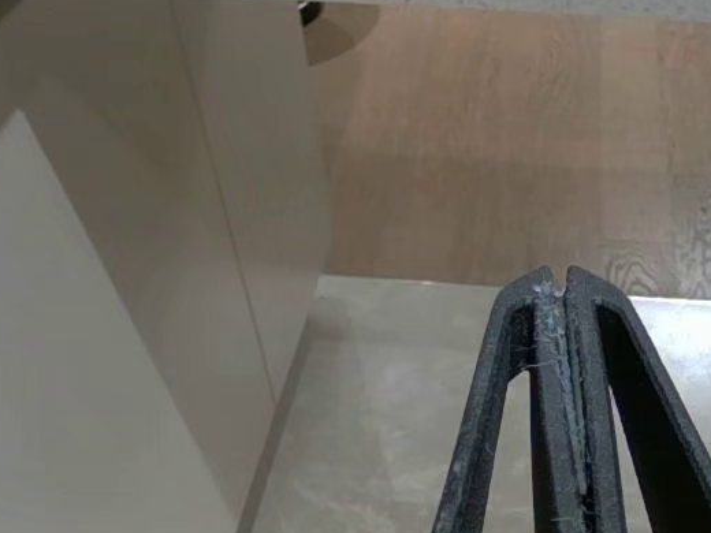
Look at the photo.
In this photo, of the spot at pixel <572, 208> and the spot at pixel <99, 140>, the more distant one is the spot at pixel <572, 208>.
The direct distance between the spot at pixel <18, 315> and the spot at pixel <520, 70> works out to 5.2 ft.
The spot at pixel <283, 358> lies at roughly 4.0 ft from the camera.
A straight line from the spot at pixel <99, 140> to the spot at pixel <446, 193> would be 3.5 ft long.
